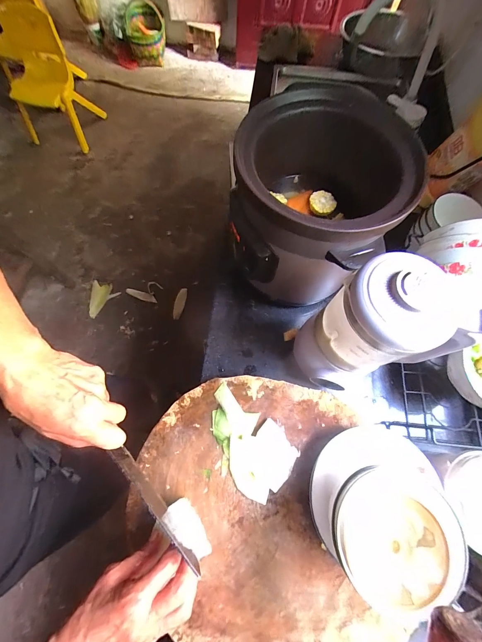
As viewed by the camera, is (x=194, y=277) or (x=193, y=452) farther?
(x=194, y=277)

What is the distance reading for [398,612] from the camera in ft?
0.906

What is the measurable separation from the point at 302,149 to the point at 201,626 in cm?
71.1

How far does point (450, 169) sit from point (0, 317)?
0.815 m

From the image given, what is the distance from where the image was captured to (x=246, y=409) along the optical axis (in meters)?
0.428

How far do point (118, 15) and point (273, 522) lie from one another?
7.546 feet

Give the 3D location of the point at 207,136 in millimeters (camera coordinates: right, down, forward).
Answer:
(-200, -1095, 1584)

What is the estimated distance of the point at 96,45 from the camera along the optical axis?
5.109 feet

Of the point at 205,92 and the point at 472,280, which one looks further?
the point at 205,92

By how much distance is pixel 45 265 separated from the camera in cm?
117.1

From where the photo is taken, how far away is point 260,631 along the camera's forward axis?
0.339 meters

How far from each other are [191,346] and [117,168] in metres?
1.113

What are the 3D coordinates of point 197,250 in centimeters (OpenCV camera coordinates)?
(-23.4, -37.8, 142.7)

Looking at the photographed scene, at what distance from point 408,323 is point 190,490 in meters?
0.366

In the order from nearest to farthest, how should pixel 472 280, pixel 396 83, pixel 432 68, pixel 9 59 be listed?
1. pixel 472 280
2. pixel 432 68
3. pixel 396 83
4. pixel 9 59

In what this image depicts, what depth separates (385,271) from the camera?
0.292m

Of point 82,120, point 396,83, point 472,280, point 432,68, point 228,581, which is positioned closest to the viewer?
point 228,581

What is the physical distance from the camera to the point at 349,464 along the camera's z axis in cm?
38.6

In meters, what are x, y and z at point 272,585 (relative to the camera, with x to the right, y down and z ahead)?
(0.042, 0.353, 0.356)

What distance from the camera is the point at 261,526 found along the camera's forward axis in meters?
0.378

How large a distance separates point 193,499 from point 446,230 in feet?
1.939

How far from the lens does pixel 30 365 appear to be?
0.835 feet

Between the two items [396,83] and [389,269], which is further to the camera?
[396,83]
